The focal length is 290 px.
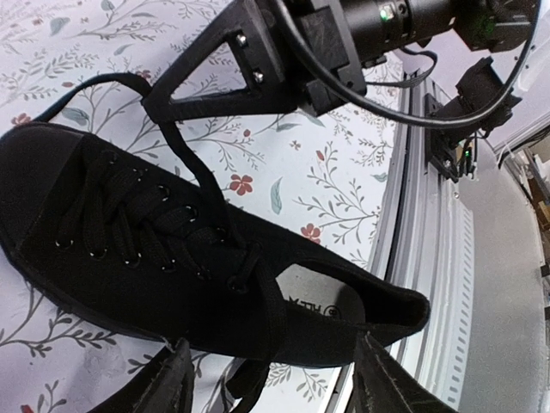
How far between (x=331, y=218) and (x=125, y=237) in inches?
6.38

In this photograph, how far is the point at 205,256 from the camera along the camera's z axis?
0.363 feet

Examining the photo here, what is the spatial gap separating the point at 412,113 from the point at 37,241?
464 mm

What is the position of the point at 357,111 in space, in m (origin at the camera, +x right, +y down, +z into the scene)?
(0.100, -0.106, 0.322)

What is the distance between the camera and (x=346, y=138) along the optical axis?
28.7 centimetres

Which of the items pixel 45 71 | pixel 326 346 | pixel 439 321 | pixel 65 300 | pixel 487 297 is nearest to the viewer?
pixel 65 300

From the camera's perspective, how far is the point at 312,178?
0.24 metres

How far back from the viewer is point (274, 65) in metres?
0.13

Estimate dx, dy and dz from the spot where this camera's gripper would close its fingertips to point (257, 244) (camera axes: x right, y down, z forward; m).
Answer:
(-0.006, -0.035, 0.024)

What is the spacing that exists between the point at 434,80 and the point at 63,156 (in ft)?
2.25

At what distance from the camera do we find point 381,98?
1.218ft

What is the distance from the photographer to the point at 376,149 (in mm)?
305

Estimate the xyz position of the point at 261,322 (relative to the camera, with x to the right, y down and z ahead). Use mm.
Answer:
(-5, 51, 117)

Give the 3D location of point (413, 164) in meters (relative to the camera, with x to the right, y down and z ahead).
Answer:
(0.174, -0.046, 0.331)

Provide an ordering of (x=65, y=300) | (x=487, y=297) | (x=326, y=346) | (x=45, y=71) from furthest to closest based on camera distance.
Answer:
(x=487, y=297), (x=45, y=71), (x=326, y=346), (x=65, y=300)

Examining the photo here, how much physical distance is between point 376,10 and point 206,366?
0.21 meters

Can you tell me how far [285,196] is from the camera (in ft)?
0.72

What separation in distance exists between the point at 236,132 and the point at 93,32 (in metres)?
0.17

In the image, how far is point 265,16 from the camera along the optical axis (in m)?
0.12

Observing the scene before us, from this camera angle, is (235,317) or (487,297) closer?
(235,317)

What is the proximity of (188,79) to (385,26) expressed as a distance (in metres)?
0.16

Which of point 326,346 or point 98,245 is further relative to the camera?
point 326,346

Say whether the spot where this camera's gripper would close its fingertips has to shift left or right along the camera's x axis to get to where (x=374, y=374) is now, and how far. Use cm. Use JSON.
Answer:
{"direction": "right", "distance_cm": 3.0}

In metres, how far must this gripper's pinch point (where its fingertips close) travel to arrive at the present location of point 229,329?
0.03

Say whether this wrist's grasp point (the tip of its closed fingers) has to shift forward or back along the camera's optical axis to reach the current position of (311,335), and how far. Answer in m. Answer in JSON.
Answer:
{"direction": "forward", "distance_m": 0.032}

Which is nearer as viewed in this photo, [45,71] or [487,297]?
[45,71]

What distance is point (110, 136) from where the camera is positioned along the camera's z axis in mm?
175
